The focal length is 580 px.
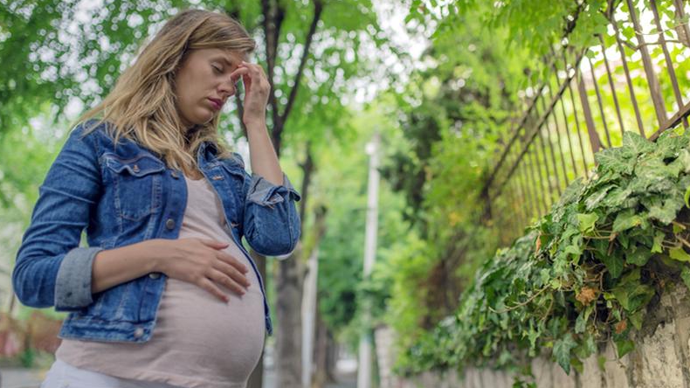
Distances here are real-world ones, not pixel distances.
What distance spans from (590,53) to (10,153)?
13.3 m

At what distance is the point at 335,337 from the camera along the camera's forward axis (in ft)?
99.8

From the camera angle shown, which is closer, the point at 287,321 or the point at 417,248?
the point at 417,248

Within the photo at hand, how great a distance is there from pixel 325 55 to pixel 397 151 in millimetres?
3323

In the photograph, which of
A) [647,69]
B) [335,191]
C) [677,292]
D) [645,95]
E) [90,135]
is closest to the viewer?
[90,135]

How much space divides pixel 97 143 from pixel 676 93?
1867 mm

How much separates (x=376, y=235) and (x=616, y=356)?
2117 centimetres

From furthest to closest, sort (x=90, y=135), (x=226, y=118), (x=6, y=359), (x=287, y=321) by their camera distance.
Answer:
(x=6, y=359), (x=287, y=321), (x=226, y=118), (x=90, y=135)

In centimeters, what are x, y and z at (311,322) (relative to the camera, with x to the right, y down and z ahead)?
(-136, 519, 2349)

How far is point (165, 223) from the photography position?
4.97 feet

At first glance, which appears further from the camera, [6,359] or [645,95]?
[6,359]

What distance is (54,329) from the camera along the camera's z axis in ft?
52.2

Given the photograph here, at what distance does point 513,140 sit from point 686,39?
2.45 m

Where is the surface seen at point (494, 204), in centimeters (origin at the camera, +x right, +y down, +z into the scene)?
(138, 10, 532)

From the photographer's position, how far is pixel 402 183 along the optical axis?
10082 millimetres

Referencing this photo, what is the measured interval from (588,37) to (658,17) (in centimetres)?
32

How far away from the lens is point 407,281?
9.45m

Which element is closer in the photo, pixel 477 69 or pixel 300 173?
pixel 477 69

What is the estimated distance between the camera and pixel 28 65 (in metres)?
6.17

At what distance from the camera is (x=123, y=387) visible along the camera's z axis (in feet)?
4.48

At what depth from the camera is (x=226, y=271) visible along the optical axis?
4.83 feet

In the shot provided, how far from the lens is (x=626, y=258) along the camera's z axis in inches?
71.5

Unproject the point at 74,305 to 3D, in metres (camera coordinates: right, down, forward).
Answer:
(-0.63, 0.26, 1.36)
